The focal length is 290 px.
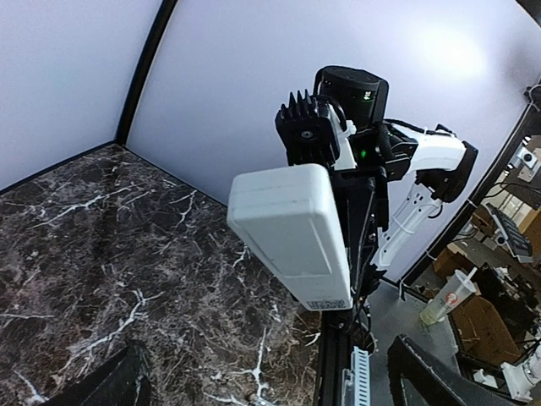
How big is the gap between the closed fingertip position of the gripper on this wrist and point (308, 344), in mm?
480

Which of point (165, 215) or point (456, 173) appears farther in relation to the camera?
point (165, 215)

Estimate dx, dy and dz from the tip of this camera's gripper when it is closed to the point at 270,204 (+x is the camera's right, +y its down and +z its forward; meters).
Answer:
(0.000, -0.054, 0.002)

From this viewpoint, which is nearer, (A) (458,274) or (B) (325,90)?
(B) (325,90)

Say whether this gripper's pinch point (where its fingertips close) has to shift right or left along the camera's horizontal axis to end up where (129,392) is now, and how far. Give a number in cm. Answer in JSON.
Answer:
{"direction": "left", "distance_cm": 4.8}

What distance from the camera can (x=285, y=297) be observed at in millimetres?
597

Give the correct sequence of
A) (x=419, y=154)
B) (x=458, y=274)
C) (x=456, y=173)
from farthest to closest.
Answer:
(x=458, y=274)
(x=456, y=173)
(x=419, y=154)

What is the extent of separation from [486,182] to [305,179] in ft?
2.707

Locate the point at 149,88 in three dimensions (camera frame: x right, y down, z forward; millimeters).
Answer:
(-340, -345, 773)

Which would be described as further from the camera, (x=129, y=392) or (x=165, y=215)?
(x=165, y=215)

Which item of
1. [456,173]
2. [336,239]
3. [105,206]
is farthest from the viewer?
[105,206]

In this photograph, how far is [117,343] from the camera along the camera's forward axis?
0.348m

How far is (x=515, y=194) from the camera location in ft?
1.948

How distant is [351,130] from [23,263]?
19.95 inches

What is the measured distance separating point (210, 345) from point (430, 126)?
2.311 ft

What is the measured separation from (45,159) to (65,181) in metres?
0.090

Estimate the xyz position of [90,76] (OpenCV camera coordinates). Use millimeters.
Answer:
(-412, -303, 559)

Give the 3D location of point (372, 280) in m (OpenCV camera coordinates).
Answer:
(0.227, 0.158, 0.562)

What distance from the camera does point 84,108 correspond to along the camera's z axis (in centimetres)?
60.6

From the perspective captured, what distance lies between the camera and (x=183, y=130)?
0.802 m

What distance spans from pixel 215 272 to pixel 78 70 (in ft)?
1.784

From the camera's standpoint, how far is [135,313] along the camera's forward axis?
1.331ft

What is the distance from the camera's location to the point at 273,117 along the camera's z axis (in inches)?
28.83

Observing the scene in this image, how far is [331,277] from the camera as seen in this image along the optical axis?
133 millimetres

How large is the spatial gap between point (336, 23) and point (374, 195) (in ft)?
1.938

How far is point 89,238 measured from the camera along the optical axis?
470 mm

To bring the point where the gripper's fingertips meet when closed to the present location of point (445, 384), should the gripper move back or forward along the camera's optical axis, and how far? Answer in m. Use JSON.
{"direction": "back", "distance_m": 0.037}
